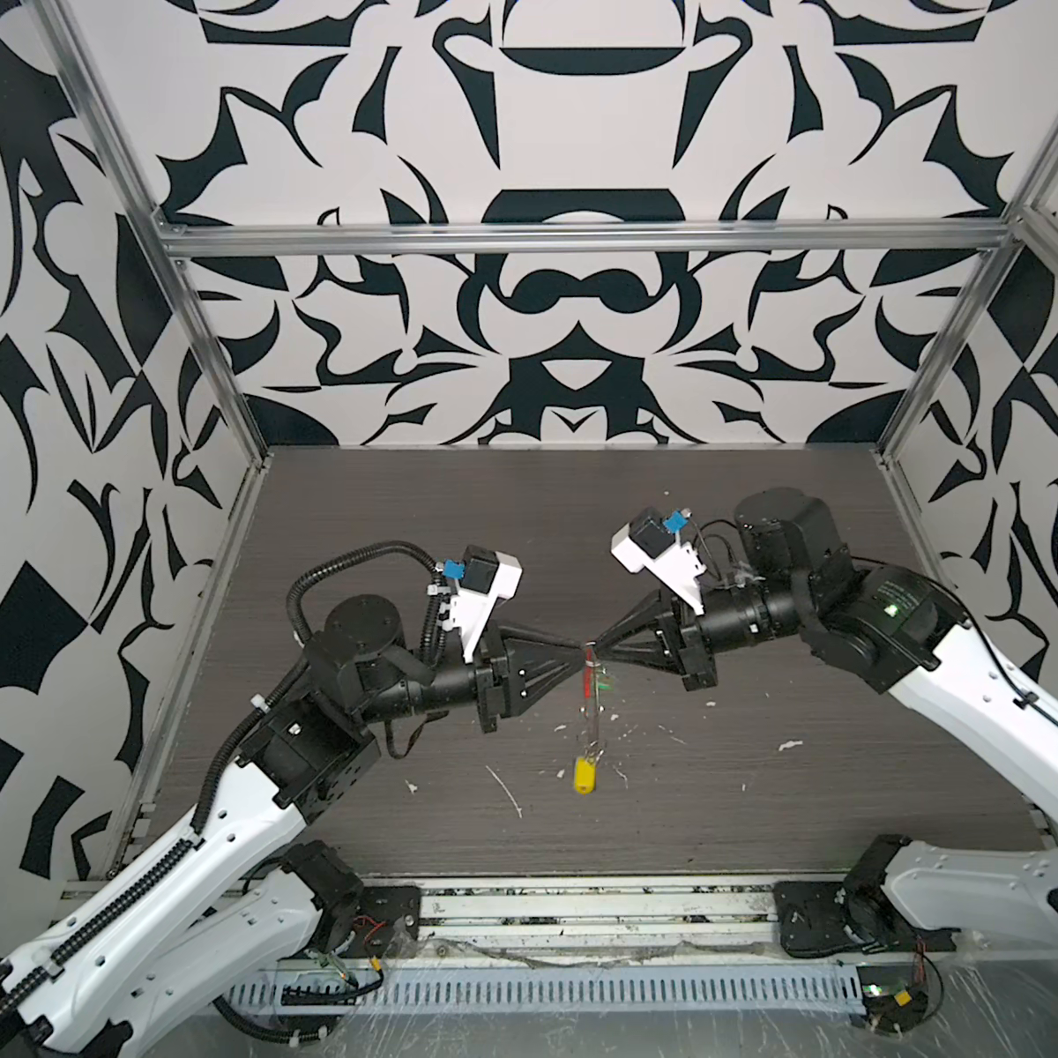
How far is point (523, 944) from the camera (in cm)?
74.2
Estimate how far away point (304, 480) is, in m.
1.24
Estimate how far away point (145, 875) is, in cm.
43.7
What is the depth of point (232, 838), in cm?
46.5
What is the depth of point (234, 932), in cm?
56.6
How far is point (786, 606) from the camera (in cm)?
53.8
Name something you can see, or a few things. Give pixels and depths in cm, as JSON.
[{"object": "white slotted cable duct", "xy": [758, 987], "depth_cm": 71.7}]
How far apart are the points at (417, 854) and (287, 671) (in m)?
0.39
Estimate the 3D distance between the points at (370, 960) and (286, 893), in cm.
14.8
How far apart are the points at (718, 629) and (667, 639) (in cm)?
4.3
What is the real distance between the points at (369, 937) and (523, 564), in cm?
48.7
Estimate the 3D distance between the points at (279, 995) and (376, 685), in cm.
45.1
